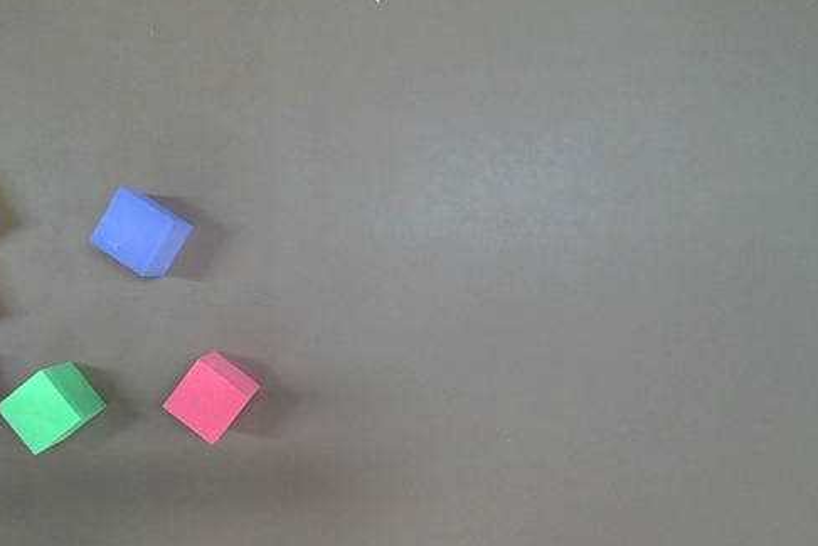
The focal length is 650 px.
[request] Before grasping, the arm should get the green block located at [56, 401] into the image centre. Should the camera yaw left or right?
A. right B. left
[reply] B
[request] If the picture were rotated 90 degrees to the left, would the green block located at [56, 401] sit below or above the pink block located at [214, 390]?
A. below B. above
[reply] A
